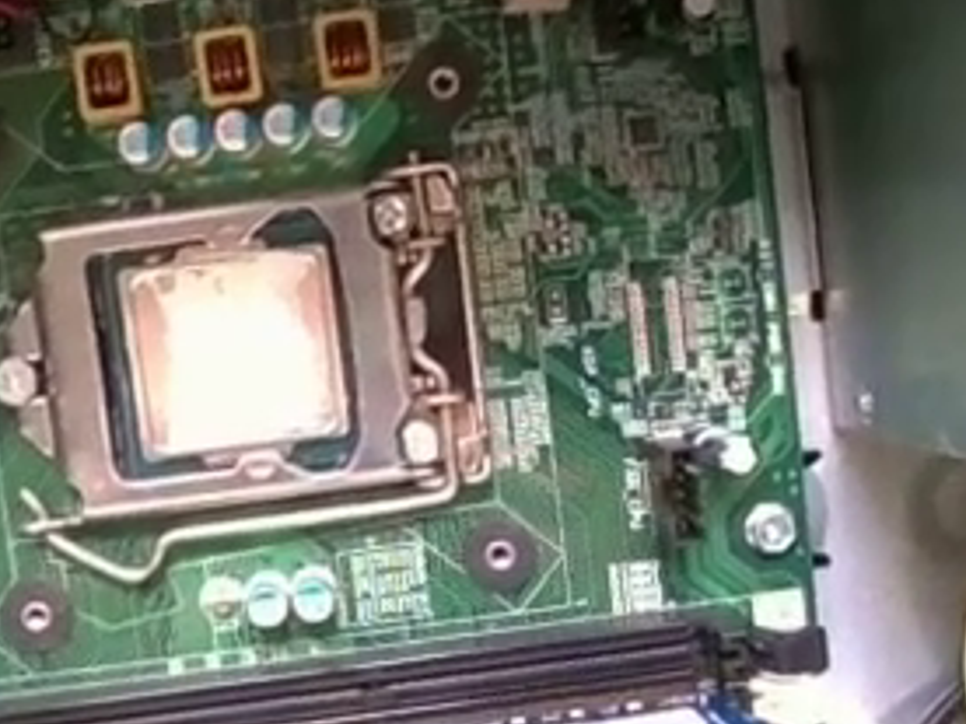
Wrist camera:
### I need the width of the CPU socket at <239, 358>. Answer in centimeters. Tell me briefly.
The width of the CPU socket at <239, 358> is 5.1 centimeters.

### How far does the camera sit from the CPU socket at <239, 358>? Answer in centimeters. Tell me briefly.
The z-distance from the camera to the CPU socket at <239, 358> is 21.5 centimeters.

